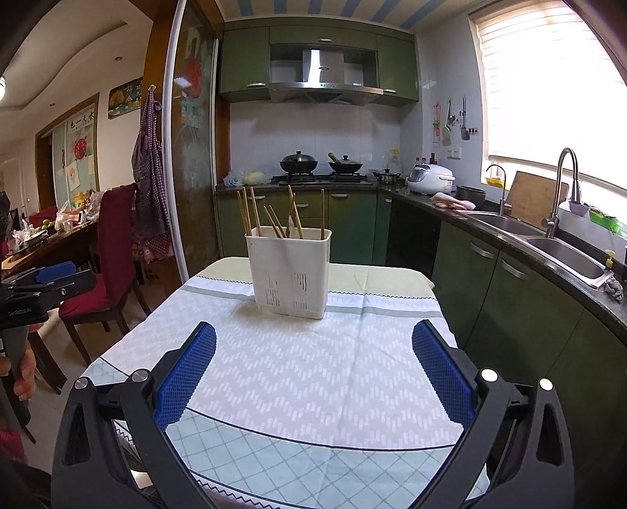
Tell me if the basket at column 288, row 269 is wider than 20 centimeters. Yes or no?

no

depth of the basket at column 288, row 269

Around 404 millimeters.

